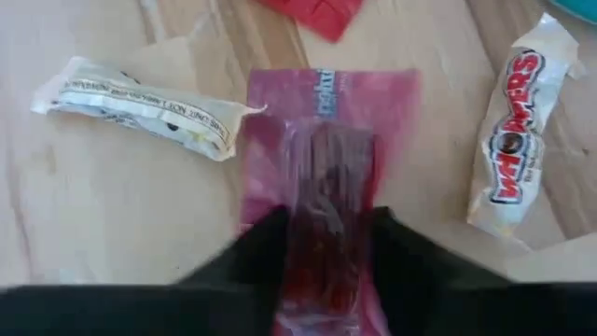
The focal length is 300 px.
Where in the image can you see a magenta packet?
(322, 177)

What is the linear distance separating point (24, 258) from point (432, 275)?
0.11m

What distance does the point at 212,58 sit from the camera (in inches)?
3.68

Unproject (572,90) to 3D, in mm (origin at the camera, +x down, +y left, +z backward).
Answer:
(-25, -87, -95)

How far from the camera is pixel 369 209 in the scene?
9.4cm

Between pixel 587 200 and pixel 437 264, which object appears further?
pixel 587 200

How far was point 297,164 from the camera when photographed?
0.311ft

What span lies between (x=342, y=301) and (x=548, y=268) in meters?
0.06

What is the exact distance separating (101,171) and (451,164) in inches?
4.28

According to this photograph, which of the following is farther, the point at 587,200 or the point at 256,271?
the point at 587,200

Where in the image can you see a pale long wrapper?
(141, 96)

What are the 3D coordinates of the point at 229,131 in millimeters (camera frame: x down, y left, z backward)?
(-11, 20, -89)

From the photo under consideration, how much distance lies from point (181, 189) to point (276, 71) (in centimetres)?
4.7

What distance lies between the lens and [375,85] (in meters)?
0.10

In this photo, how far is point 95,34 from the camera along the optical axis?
0.315ft

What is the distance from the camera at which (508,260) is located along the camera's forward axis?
8.9cm

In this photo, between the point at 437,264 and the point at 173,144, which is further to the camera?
the point at 173,144

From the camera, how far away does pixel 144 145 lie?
0.306 ft

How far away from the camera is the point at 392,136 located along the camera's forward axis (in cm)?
9.5
